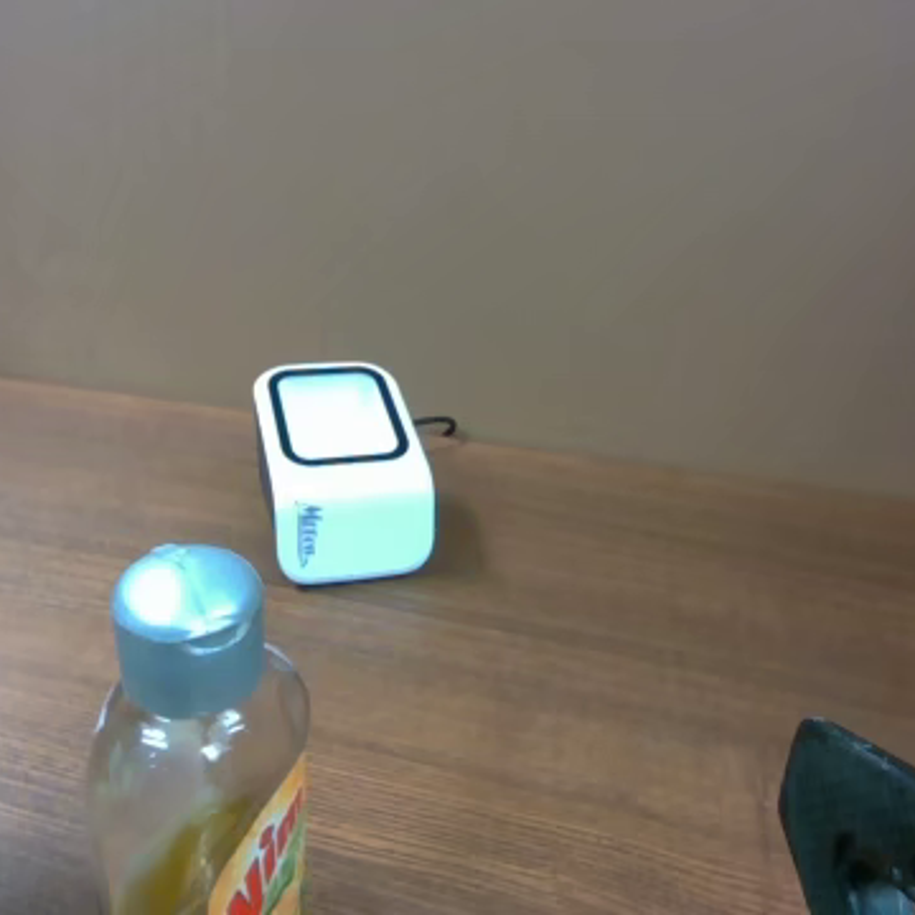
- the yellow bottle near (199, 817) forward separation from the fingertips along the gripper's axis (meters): 0.056
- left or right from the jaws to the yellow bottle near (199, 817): left
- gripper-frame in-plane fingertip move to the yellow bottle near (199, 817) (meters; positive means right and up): [-0.040, -0.073]
